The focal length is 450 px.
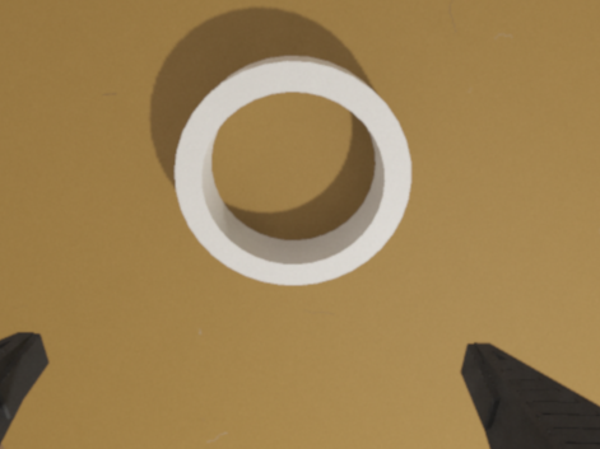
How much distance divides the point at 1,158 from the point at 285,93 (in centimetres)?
13.2

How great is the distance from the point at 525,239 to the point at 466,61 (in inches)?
3.75

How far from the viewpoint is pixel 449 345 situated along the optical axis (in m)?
0.256

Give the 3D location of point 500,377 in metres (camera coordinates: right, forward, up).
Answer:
(0.040, 0.091, -0.031)

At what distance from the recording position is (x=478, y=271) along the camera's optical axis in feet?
0.771

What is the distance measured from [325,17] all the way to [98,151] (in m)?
0.116

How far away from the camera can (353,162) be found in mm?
209

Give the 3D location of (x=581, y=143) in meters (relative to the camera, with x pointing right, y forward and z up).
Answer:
(0.129, 0.207, 0.037)

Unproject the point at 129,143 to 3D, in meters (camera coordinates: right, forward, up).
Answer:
(-0.077, 0.204, 0.037)

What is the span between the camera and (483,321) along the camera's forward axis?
9.79 inches

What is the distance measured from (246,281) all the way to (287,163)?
0.068m

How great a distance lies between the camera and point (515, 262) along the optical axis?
0.233 meters

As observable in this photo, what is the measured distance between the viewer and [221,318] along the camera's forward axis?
24.6 cm

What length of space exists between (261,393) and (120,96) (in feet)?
0.594

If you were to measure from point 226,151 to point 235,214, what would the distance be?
0.031 m

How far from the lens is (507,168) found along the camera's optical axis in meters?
0.211

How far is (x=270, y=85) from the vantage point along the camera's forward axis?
17.1 centimetres

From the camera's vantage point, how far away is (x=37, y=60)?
0.189m
